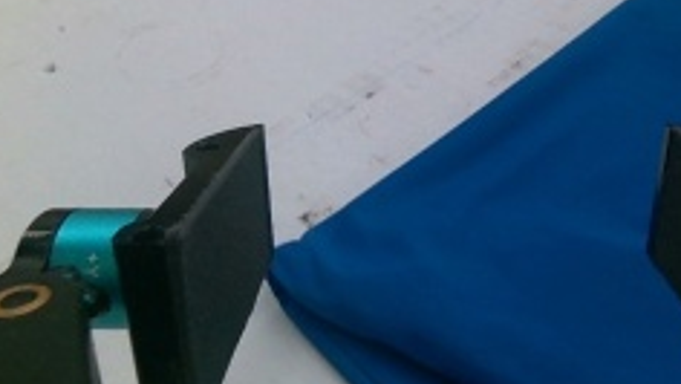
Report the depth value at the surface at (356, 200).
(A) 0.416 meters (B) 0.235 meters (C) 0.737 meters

(B) 0.235 meters

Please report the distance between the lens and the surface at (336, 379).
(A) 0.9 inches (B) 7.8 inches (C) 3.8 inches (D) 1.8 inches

(B) 7.8 inches

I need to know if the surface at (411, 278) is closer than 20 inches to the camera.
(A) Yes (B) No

(A) Yes

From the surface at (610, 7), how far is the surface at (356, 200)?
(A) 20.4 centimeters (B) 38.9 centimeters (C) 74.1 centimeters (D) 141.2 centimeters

(A) 20.4 centimeters

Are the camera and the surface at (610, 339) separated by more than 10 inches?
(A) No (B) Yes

(A) No

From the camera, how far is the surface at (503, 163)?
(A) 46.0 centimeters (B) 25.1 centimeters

(B) 25.1 centimeters

